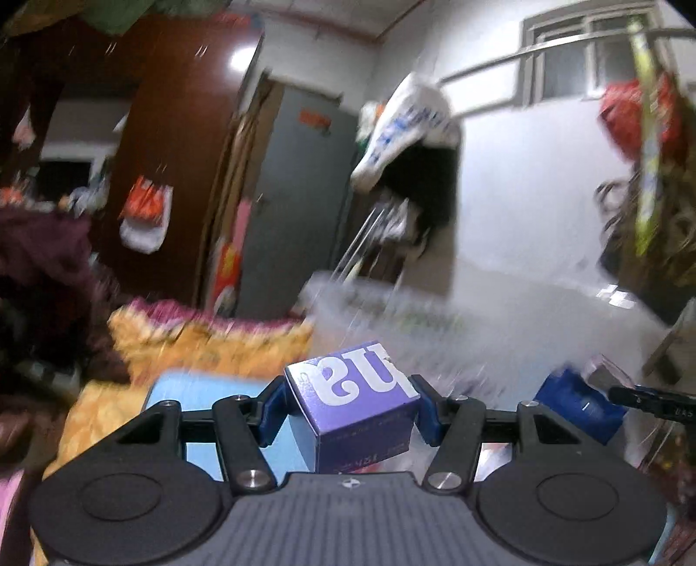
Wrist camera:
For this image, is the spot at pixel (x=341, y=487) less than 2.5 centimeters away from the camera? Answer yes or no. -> no
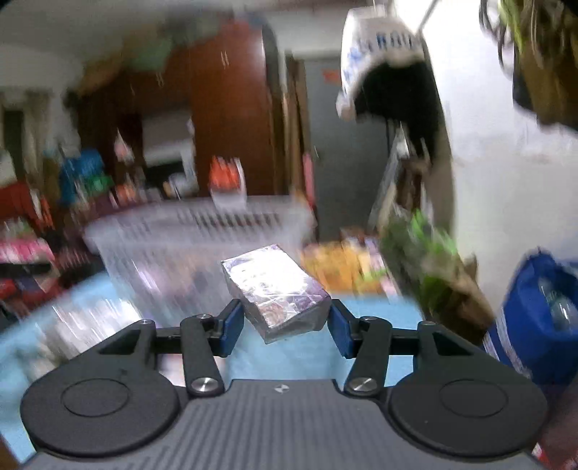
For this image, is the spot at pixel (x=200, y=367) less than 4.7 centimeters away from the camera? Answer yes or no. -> no
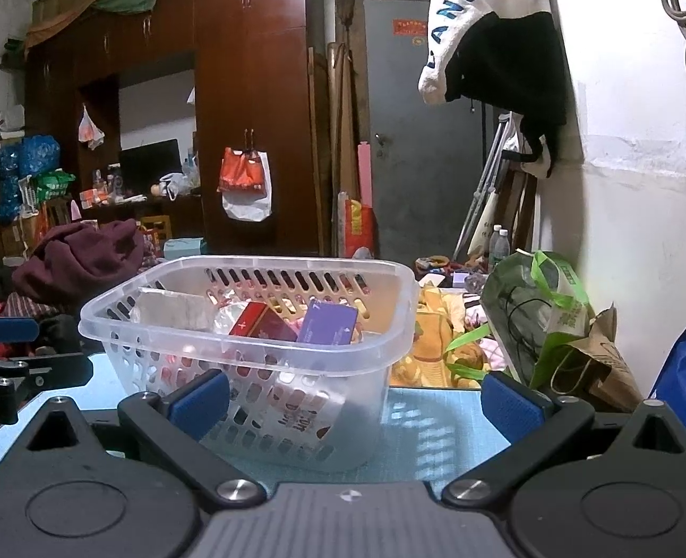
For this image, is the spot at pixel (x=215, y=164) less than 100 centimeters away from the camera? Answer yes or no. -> no
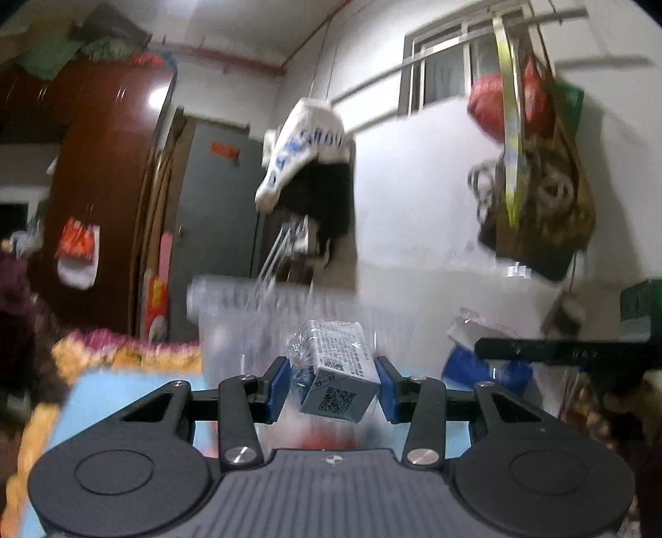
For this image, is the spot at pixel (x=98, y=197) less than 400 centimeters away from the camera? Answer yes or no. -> yes
